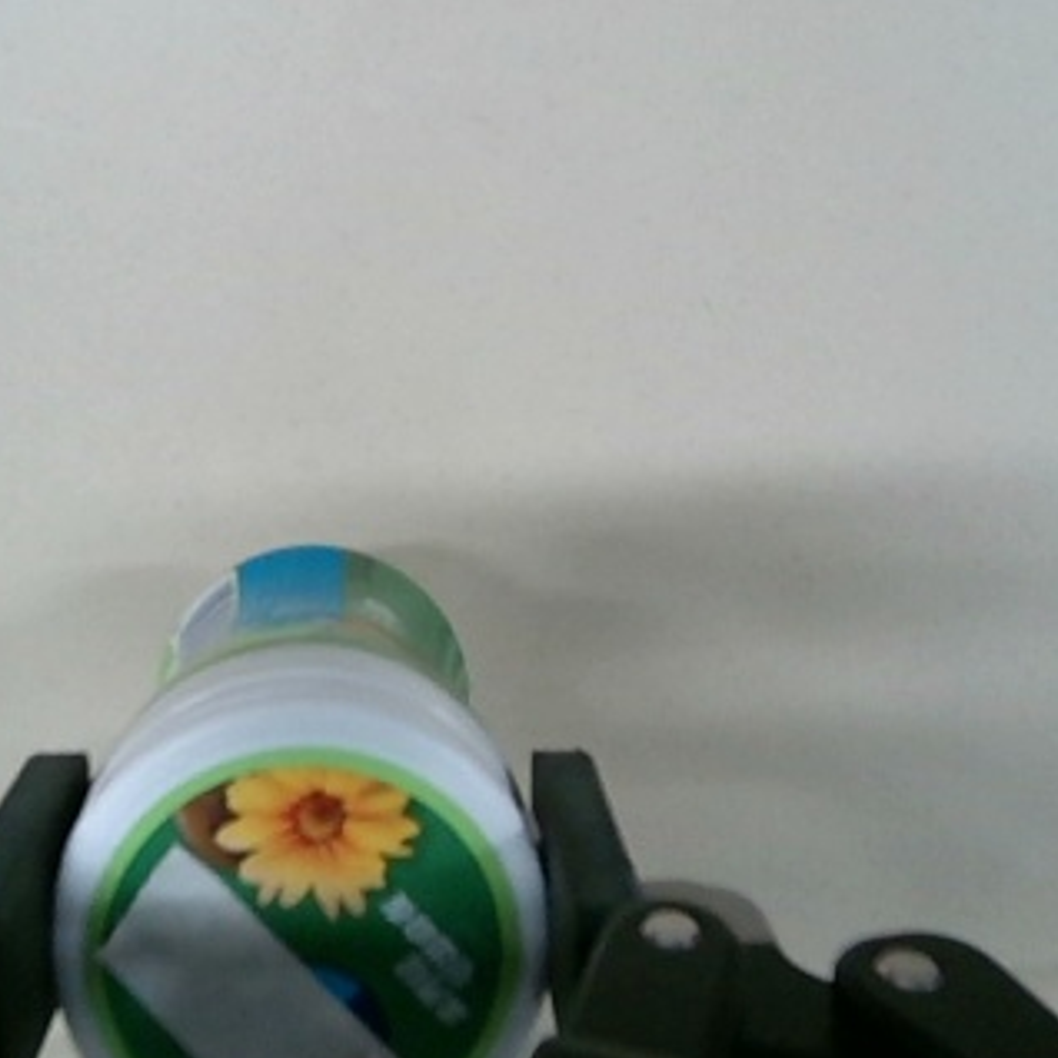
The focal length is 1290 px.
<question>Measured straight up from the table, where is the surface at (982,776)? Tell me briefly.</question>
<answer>Its height is 0.0 in.</answer>
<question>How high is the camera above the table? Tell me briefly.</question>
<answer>The camera is at 10.3 in.</answer>
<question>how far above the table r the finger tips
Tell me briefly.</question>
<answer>The drop is 4.3 in.</answer>
